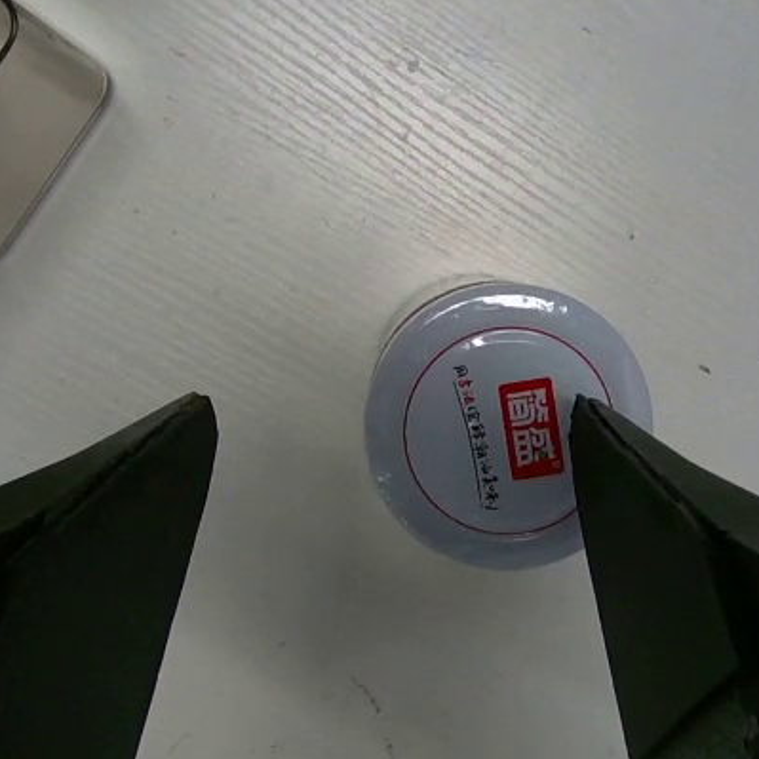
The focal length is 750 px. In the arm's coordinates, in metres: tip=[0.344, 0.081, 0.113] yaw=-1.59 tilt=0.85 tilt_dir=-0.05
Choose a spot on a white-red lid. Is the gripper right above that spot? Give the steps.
White-red lid: at (480, 377)
Spot straight below the gripper: (391, 410)
Gap right in the image ~ 0.019 m
Gap up in the image ~ 0.007 m
Image right, in the arm's axes = (cos(yaw), sin(yaw)) = (cos(-1.59), sin(-1.59)) = (-0.019, -1.000)
Image up, in the arm's axes = (-sin(yaw), cos(yaw)) = (1.000, -0.019)
Move = gap right * image right + gap up * image up = 0.019 * (-0.019, -1.000) + 0.007 * (1.000, -0.019) = (0.007, -0.019) m
Goal = tip + move = (0.344, 0.081) + (0.007, -0.019) = (0.351, 0.062) m
Length of the move = sqrt(0.007**2 + (-0.019)**2) = 0.02025 m
Lined up (within 0.02 m)? 0.02025 >= 0.02, so no
